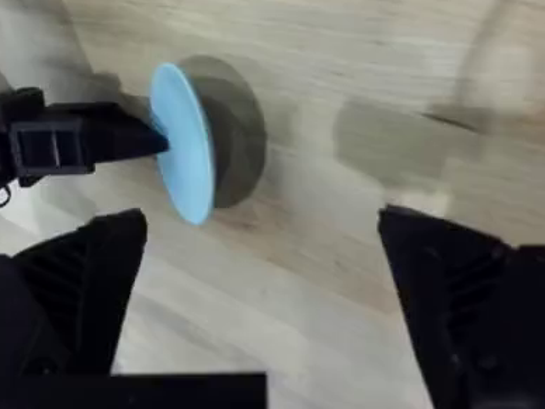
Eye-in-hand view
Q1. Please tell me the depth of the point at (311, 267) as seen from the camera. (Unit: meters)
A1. 0.368 m

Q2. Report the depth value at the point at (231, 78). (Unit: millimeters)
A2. 356 mm

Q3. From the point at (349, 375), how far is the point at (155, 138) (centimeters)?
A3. 22.5 cm

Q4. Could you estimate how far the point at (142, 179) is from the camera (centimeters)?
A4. 43.4 cm

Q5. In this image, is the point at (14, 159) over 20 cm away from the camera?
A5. yes

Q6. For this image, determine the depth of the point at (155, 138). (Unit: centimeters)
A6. 38.1 cm

